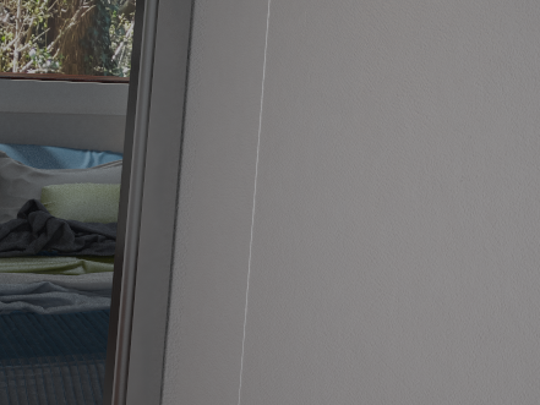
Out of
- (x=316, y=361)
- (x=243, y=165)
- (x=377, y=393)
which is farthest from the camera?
(x=243, y=165)

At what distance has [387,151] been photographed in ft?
3.21

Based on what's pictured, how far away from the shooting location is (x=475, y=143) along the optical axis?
86cm

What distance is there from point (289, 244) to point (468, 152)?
326mm

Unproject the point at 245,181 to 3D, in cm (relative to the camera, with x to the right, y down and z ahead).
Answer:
(-3, -2, 125)

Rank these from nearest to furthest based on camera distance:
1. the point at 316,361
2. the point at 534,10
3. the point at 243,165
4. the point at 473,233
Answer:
the point at 534,10
the point at 473,233
the point at 316,361
the point at 243,165

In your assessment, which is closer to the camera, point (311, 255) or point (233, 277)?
point (311, 255)

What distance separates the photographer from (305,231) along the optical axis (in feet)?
3.69

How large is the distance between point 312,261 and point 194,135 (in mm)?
347

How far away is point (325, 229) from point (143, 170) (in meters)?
0.40

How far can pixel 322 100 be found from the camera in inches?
42.8

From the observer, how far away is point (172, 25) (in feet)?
4.55

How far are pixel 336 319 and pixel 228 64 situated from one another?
1.21 feet

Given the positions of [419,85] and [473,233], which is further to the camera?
[419,85]

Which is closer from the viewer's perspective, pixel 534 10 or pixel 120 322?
pixel 534 10

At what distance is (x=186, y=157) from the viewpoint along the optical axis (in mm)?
1418

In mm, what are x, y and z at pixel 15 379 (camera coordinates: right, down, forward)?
(-717, 482, 3208)

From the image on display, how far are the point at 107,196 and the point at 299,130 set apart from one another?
376cm

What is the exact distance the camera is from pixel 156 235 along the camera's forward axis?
1.44 metres

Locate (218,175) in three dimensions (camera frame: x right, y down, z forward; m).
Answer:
(-0.06, -0.03, 1.32)

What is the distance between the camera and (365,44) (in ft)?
3.31

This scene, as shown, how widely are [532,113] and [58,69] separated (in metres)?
4.95

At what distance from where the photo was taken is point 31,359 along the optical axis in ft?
10.8
